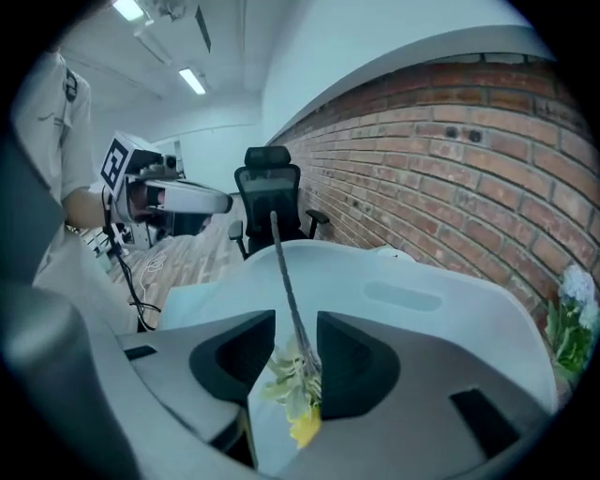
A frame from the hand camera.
How much distance separates the camera from the spot at (361, 215)? (in centimeters) Leave out the unit. 67.0
What's the range from the camera to the spot at (171, 262)? (in centimeters) Leave out the unit. 147.0
I want to know how far the spot at (235, 265) is from the camera. (in centimeters) Leave out the unit. 144.7
The spot at (216, 154) closer than 210 centimetres to the lens? no
How far into the scene is the spot at (217, 205), counting from the camera? (in centimeters) Leave out the unit. 14.4
What distance separates the spot at (253, 233) from the spot at (235, 265)? (in centimeters) Leave out the unit. 57.4
What's the range from the camera to the spot at (253, 233)? (in centimeters) Leave out the unit. 111.0
